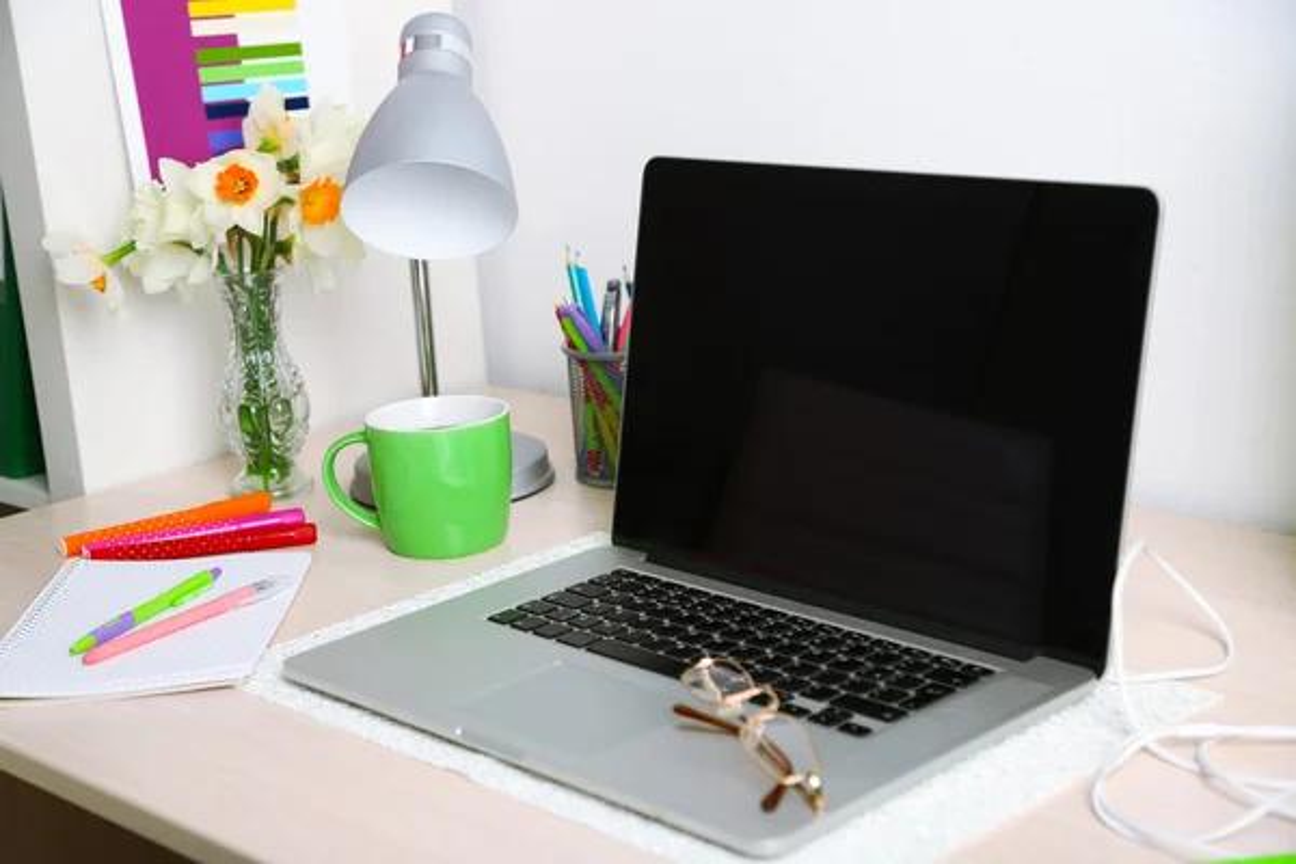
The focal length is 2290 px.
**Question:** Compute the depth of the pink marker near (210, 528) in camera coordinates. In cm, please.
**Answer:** Around 136.5 cm.

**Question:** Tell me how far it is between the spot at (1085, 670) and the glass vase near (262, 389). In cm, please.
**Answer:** Roughly 58.0 cm.

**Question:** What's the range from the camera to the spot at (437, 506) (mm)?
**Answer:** About 1338 mm from the camera.

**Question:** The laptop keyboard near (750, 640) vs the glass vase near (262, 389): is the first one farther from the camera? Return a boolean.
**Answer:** False

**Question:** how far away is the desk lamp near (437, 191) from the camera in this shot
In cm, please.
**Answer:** I'd estimate 143.2 cm.

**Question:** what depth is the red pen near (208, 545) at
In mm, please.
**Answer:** 1360 mm or so.

